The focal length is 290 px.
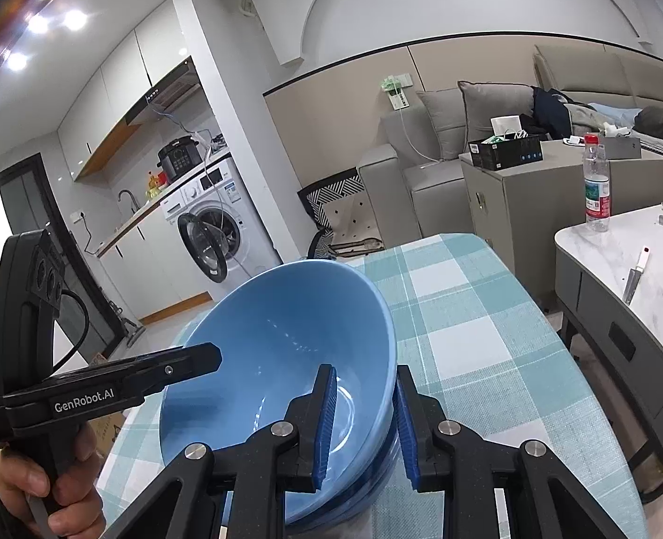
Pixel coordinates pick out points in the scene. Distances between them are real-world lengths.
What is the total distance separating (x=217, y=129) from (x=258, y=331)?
2.160 m

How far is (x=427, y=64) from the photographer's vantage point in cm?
148.3

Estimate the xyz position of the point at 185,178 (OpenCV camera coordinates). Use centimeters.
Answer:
(-92.1, -58.7, 158.2)

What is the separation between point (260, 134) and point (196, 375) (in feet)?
5.732

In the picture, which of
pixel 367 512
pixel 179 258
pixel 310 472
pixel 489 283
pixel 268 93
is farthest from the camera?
pixel 179 258

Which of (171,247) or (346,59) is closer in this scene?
(346,59)

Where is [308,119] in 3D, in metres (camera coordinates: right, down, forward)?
(-0.178, -1.053, 1.814)

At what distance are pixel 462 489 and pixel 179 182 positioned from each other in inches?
76.73

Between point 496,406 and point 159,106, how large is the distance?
8.429 feet

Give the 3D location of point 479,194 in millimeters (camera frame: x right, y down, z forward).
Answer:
(451, -247, 793)

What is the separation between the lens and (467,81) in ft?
3.514

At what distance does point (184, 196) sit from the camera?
1.586 metres

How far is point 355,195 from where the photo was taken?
202.1 centimetres

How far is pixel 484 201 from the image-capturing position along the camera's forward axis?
2.586ft

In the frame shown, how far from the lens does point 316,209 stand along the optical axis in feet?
6.901

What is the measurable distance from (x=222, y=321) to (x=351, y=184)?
1904 millimetres

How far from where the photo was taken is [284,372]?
7.98 inches

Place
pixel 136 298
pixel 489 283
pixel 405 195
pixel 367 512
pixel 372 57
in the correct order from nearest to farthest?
pixel 367 512, pixel 489 283, pixel 405 195, pixel 372 57, pixel 136 298

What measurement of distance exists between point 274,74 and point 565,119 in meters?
1.837

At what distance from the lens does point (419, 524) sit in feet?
0.452

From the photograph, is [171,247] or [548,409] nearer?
[548,409]

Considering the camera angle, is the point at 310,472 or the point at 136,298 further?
the point at 136,298

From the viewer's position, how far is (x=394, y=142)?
1677 millimetres
